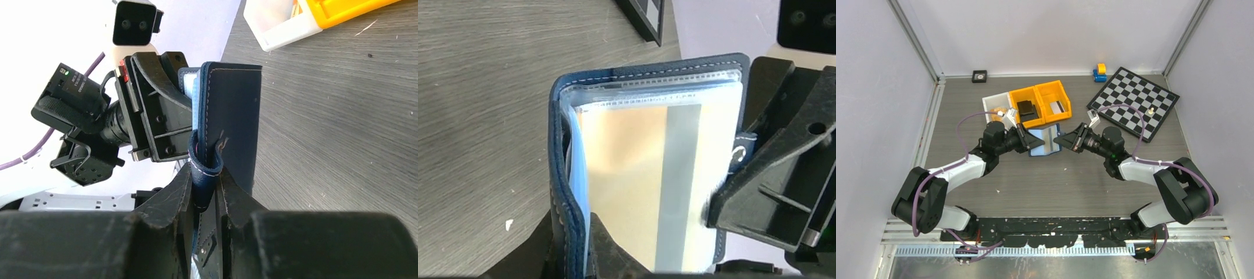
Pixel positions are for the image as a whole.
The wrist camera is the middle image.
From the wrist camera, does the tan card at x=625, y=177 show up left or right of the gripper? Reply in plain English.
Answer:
To center on the tan card at x=625, y=177, the arm must translate right.
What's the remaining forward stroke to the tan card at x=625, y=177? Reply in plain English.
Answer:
In the gripper's forward direction, the gap from the tips to the tan card at x=625, y=177 measures 0.5in.
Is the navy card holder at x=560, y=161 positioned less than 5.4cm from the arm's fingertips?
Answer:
Yes.
